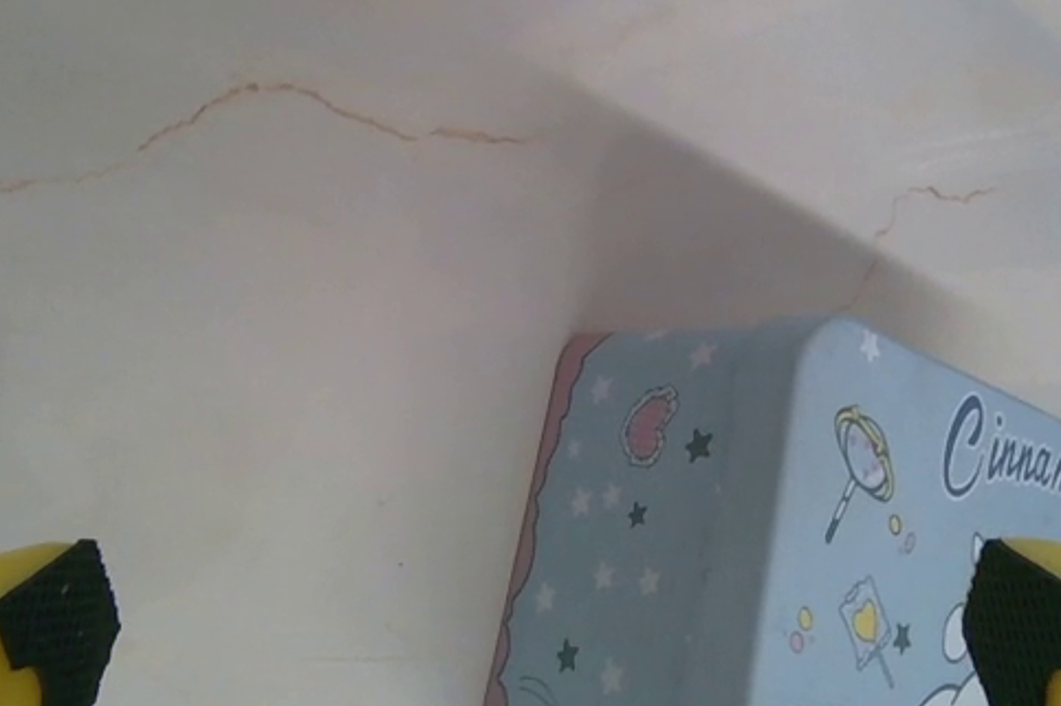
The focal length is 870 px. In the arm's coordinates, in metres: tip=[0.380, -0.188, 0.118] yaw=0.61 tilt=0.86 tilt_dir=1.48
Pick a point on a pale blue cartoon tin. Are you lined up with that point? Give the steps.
Pale blue cartoon tin: at (764, 506)
Going straight down, the gripper lands at: (243, 496)
Error right in the picture ≈ 0.065 m
Error up in the picture ≈ 0.000 m
Picture right, in the arm's axes = (cos(yaw), sin(yaw)) = (cos(0.61), sin(0.61)) = (0.820, 0.573)
Picture up, in the arm's axes = (-sin(yaw), cos(yaw)) = (-0.573, 0.820)
Move = error right * picture right + error up * picture up = 0.065 * (0.820, 0.573) + 0.000 * (-0.573, 0.820) = (0.053, 0.037) m
New position = tip + move = (0.380, -0.188) + (0.053, 0.037) = (0.433, -0.151) m
Length of the move = sqrt(0.053^2 + 0.037^2) = 0.065 m
Lined up (within 0.02 m)? 0.065 >= 0.02, so no
